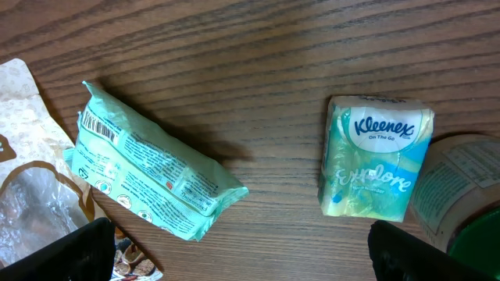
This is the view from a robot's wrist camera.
[request] Using column numbers that increase to the right, is the column of the barcode at (91, 122) the smaller number compared with the small teal-and-white Kleenex tissue pack at (379, 127)?
(A) yes
(B) no
[reply] A
[request] Suppose the barcode at (91, 122) leans over sideways onto the small teal-and-white Kleenex tissue pack at (379, 127). Which side of the barcode at (91, 122) should be propped, right or left, camera's view?
(A) left
(B) right
[reply] B
